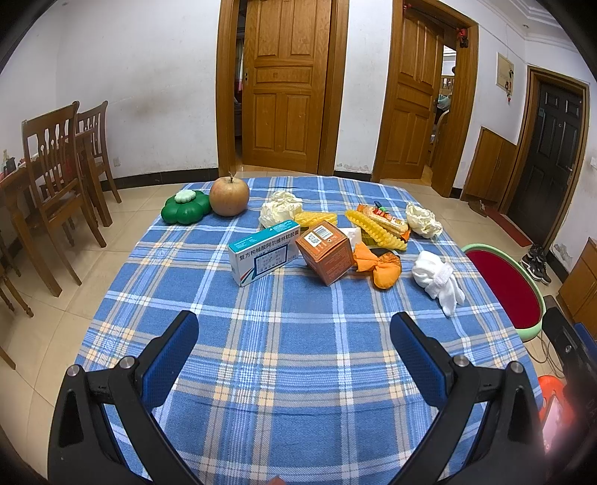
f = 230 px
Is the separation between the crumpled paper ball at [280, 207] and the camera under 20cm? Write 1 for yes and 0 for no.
0
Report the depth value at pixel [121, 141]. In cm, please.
151.5
